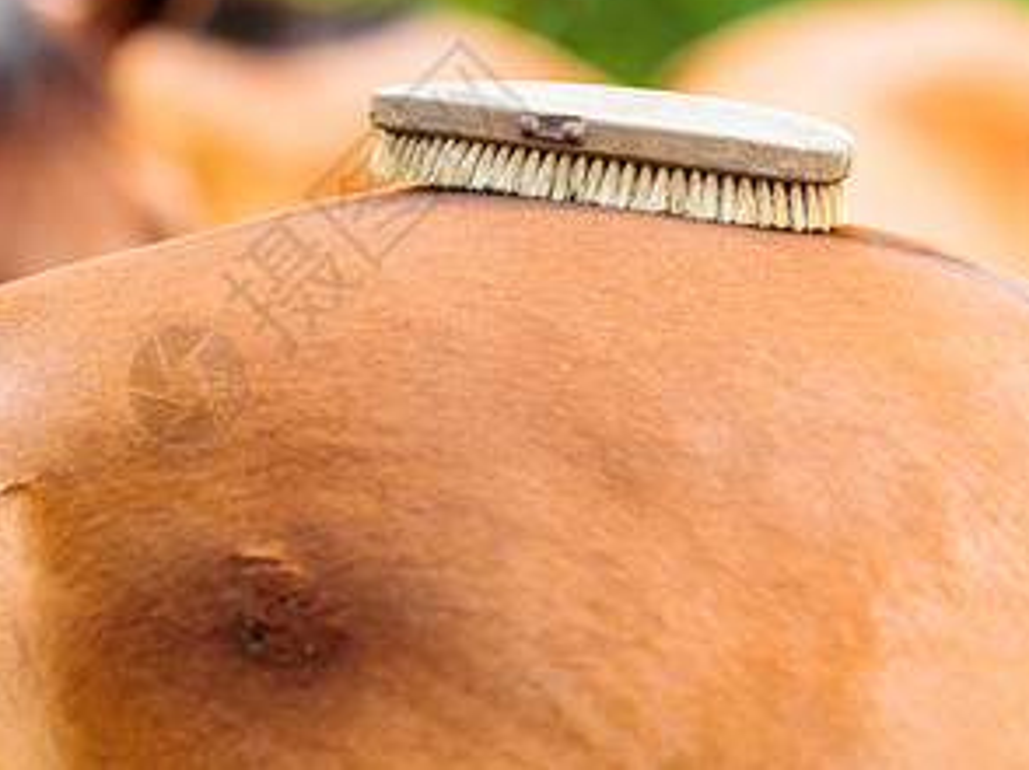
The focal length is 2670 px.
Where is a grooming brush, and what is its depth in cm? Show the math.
Location: (617, 148)
Edges: (372, 120), (848, 173)
Size in the image = √((848 − 372)² + (173 − 120)²) = 479 px
Real size ≈ 19.0 cm
Depth = focal length × real size ÷ size in the image = 2670 × 19.0 ÷ 479 = 105.9 cm
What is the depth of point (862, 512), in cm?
100.0
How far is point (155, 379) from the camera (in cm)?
102.5
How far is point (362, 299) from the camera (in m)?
1.033
